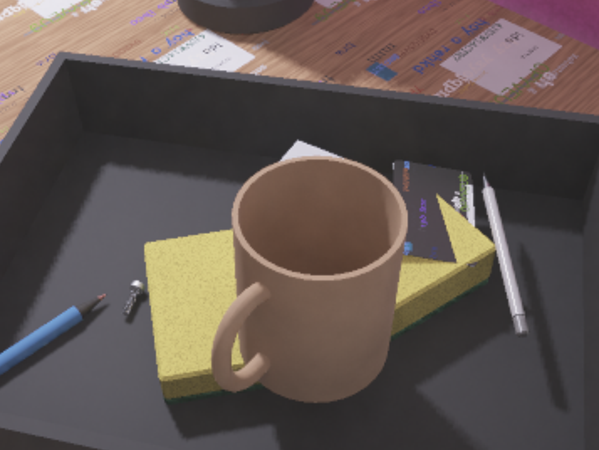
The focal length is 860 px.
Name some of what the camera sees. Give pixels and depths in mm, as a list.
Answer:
- mug (302, 313): 419 mm
- card (428, 209): 573 mm
- marker (32, 343): 536 mm
- sponge (192, 311): 528 mm

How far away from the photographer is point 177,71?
2.029ft

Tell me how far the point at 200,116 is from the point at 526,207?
9.69 inches

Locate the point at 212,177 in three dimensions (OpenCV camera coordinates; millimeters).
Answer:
(-66, -36, 648)

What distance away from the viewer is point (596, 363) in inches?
19.88

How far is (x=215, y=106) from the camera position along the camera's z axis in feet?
2.083

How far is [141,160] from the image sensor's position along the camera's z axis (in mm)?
661

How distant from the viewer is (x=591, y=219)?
58.7 cm

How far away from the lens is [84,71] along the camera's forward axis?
0.635 meters

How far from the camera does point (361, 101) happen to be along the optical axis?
604 mm

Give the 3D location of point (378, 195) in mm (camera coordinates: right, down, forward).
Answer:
(41, -15, 456)

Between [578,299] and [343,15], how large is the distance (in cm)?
35.2

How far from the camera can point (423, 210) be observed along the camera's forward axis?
0.571 metres

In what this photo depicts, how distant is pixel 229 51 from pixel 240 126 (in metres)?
0.138

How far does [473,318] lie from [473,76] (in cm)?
25.1
